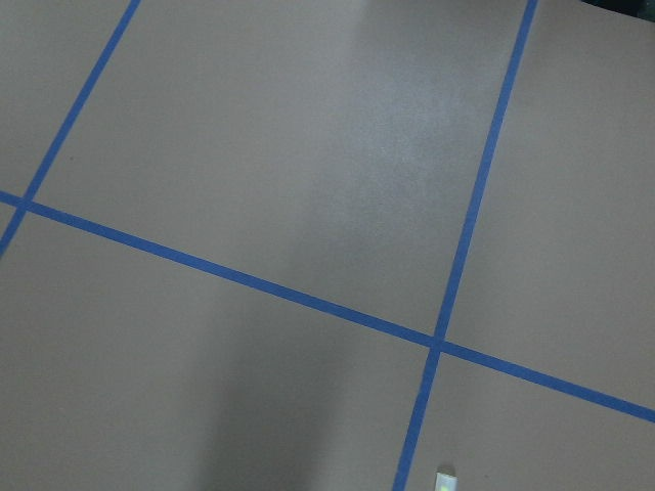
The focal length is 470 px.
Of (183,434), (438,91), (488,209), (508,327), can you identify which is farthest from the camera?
(438,91)

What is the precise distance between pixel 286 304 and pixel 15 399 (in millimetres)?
242

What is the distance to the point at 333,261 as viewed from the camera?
0.434 m

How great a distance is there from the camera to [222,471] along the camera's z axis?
0.387m

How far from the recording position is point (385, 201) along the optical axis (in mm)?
449

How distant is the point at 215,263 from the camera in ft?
1.418

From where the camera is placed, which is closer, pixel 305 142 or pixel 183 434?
pixel 183 434

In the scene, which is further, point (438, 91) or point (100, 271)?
point (438, 91)

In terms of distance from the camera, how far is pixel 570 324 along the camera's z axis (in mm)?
420

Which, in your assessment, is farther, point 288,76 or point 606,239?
point 288,76

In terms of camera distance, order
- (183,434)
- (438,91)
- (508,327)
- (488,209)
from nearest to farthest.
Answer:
(183,434)
(508,327)
(488,209)
(438,91)

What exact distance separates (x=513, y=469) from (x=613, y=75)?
399 mm

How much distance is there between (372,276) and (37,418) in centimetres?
31.0

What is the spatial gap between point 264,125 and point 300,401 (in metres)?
0.263

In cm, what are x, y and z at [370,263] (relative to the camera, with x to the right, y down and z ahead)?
(4.0, 1.8, 43.3)

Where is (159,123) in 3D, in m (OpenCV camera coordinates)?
(-0.167, -0.119, 0.467)

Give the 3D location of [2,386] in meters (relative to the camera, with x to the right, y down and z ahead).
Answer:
(-0.279, 0.122, 0.402)

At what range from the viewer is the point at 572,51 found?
1.616ft

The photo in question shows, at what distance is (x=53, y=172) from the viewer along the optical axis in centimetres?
45.3

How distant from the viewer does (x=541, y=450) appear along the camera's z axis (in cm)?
39.3

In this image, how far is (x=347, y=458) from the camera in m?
0.391

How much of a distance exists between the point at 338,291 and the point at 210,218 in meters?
0.138

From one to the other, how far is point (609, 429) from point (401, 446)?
177mm
